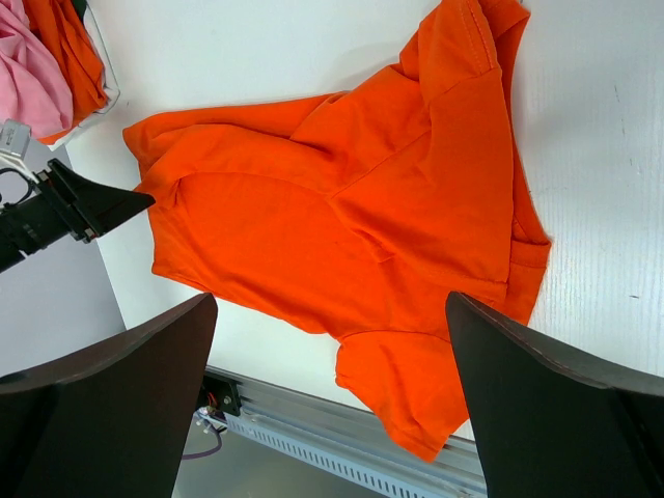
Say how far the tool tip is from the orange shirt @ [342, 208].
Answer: About 26.7 centimeters
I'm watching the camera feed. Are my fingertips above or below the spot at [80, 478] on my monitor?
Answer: Above
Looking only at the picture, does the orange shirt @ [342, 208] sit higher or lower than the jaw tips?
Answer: Higher
